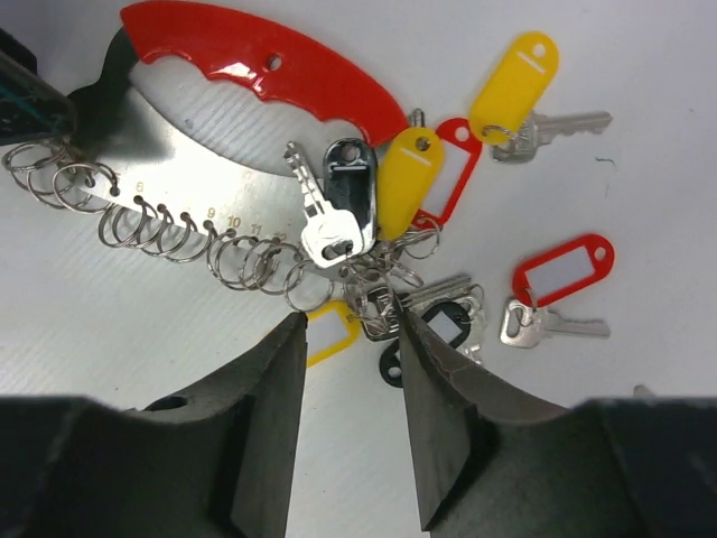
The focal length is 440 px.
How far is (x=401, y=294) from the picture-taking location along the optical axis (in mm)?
197

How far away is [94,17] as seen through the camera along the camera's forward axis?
16.9 cm

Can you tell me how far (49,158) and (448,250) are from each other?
6.76 inches

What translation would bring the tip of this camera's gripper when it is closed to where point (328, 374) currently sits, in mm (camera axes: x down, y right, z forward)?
(31, -12, 53)

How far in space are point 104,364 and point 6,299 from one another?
5.0 centimetres

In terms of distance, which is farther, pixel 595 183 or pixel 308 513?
pixel 308 513

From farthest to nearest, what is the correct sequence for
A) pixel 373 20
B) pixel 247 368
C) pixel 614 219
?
pixel 614 219 > pixel 373 20 > pixel 247 368

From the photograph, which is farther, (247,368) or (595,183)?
(595,183)

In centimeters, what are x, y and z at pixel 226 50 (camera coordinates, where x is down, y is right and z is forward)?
(-8.5, -5.1, 16.9)

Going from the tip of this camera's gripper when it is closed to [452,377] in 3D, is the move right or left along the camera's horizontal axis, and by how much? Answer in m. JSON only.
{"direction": "right", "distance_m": 0.021}

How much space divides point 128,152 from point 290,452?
0.14 meters

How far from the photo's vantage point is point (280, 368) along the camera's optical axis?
3.79 inches

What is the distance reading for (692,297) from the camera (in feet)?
0.67

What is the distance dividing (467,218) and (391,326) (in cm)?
5.9

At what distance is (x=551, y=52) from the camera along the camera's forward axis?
178 mm

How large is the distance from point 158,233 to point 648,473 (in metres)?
0.19

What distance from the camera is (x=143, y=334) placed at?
194 millimetres

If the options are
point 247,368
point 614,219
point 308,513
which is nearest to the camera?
point 247,368

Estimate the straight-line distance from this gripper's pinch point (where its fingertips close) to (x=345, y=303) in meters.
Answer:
0.05

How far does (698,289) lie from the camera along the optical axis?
0.20 metres

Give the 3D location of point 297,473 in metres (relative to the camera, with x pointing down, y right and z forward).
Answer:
(0.099, -0.030, 0.211)

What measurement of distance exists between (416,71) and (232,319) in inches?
5.21

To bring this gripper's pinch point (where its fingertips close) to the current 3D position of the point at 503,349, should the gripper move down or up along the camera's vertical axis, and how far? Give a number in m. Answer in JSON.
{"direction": "down", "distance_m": 0.020}

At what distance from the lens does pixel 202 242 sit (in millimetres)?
188

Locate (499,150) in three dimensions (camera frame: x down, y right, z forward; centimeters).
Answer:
(-5.1, 6.0, 18.6)

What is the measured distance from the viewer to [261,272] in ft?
0.63
